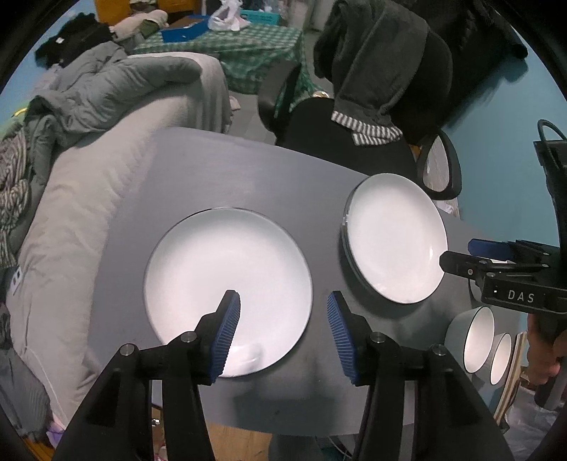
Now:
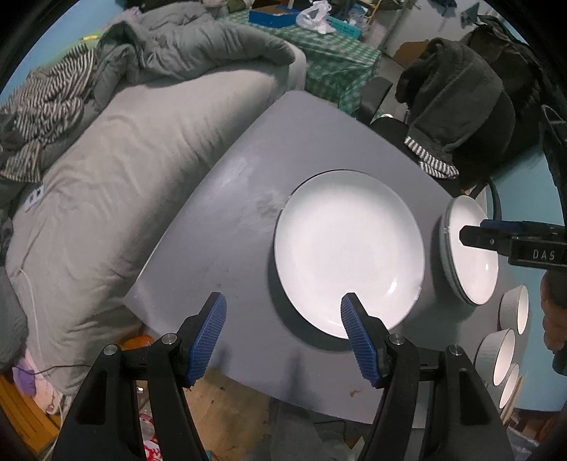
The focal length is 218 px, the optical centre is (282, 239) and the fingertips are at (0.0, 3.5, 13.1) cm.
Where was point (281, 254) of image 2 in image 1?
[156, 310]
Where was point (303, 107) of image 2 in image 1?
[176, 146]
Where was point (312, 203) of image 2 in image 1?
[181, 250]
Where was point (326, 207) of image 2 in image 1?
[199, 249]
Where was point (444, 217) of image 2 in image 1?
[345, 206]
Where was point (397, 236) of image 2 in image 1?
[280, 258]
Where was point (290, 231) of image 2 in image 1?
[161, 286]
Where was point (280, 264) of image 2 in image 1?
[157, 319]
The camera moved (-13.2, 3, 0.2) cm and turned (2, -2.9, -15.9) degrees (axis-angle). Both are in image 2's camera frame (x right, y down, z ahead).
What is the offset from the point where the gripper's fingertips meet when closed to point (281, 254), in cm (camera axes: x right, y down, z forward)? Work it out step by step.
In image 1: (156, 310)
Lens distortion: too large to triangulate
Estimated depth ≈ 18.6 cm
Right of the camera = (x - centre x) * depth / focal length = (281 - 282) * 18.6 / 218 = -0.1 cm
Down from the camera = (y - centre y) * depth / focal length = (254 - 239) * 18.6 / 218 = 1.3 cm
Offset = (right, down, depth) - fingertips = (-0.1, 1.3, 18.6) - (0.0, 3.5, 13.1) = (-0.1, -2.2, 5.5) cm
Between the fingers? no
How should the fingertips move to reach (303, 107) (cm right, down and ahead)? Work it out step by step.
In image 1: (176, 146)
Lens distortion: too large to triangulate
Estimated depth ≈ 26.5 cm
Right of the camera ≈ 3.0 cm
Down from the camera ≈ -18.6 cm
Offset = (right, down, depth) - fingertips = (3.0, -18.6, 26.5) - (0.0, 3.5, 13.1) = (3.0, -22.1, 13.4) cm
Between the fingers? no
